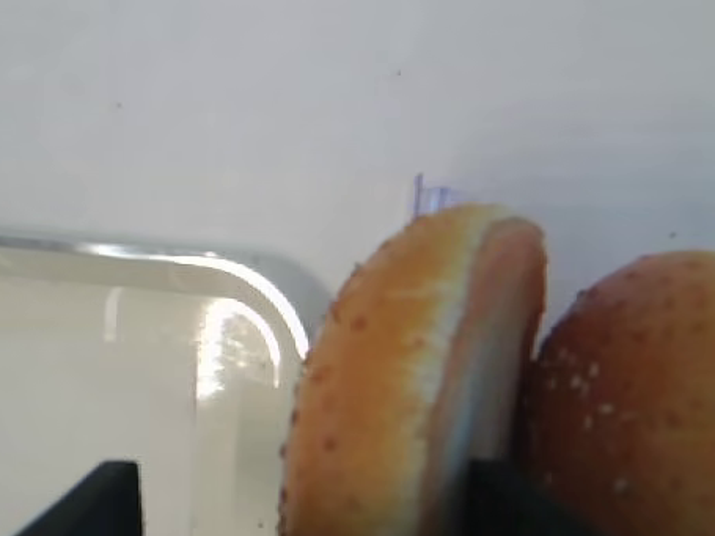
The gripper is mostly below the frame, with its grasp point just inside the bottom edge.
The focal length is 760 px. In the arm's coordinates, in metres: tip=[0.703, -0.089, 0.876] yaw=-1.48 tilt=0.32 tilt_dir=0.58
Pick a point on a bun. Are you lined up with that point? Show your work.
Bun: at (406, 392)
Where the gripper would land: (301, 510)
Error right in the picture ~ 0.016 m
Error up in the picture ~ 0.023 m
Picture right, in the arm's axes = (cos(yaw), sin(yaw)) = (cos(-1.48), sin(-1.48)) = (0.091, -0.996)
Picture up, in the arm's axes = (-sin(yaw), cos(yaw)) = (0.996, 0.091)
Move = error right * picture right + error up * picture up = 0.016 * (0.091, -0.996) + 0.023 * (0.996, 0.091) = (0.024, -0.014) m
Goal = tip + move = (0.703, -0.089) + (0.024, -0.014) = (0.727, -0.103) m
Length of the move = sqrt(0.024**2 + (-0.014)**2) = 0.028 m
Lined up (within 0.02 m)? 0.028 >= 0.02, so no
